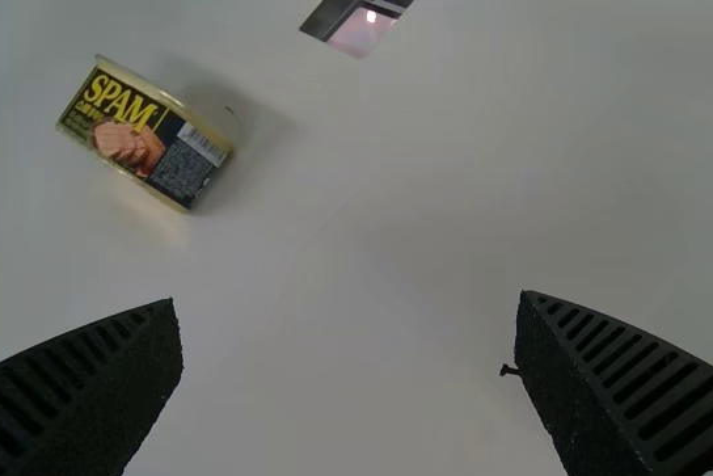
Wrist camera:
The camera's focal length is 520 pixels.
| the can depth | 27.9 cm |
| the can grip opening | 4.7 cm |
| the can tip-to-tip length | 9.3 cm |
